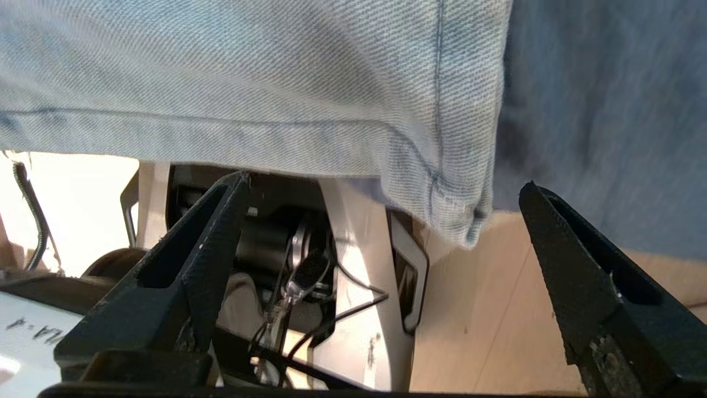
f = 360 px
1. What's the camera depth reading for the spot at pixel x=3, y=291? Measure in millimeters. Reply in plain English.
Estimated at 341 millimetres.
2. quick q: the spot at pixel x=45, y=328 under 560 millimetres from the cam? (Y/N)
Y.
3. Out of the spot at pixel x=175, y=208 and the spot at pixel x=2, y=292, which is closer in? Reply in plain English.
The spot at pixel x=2, y=292, by the look of it.
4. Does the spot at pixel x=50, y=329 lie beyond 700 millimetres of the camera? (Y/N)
N.
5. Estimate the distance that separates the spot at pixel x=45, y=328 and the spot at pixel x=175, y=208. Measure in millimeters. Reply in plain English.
Approximately 344 millimetres.
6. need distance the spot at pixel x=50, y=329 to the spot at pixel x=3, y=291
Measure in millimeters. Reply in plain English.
The distance is about 91 millimetres.
